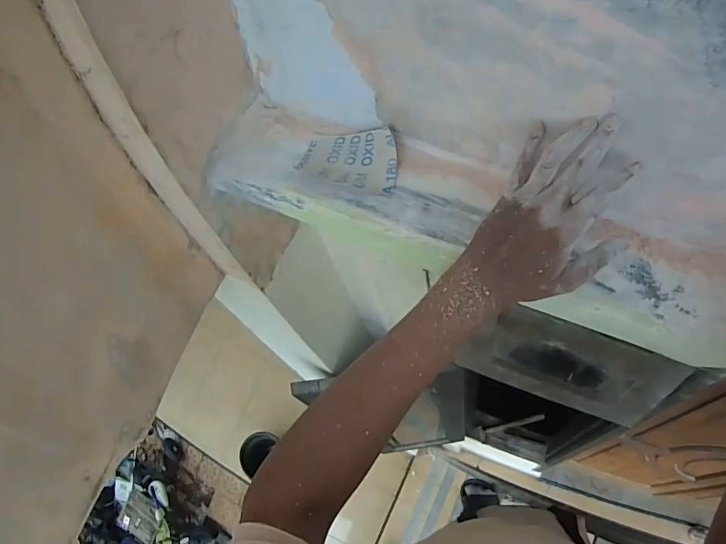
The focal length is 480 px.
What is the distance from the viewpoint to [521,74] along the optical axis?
0.31 metres

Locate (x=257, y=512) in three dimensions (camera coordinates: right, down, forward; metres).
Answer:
(-0.085, 0.160, 0.295)

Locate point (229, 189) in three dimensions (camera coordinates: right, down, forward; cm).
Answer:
(-14.9, -8.6, 49.6)

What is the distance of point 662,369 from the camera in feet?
1.94

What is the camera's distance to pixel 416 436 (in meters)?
2.59

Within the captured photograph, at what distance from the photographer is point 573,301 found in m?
0.36

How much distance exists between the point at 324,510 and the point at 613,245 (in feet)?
0.95

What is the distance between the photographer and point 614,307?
34.7cm

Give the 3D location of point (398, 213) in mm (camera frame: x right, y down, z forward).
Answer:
(31, -52, 421)

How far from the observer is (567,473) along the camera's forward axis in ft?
7.18

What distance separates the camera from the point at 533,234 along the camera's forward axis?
32.4 centimetres

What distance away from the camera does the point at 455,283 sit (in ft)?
1.16

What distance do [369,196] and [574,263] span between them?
0.20 meters

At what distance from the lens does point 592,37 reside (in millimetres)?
251
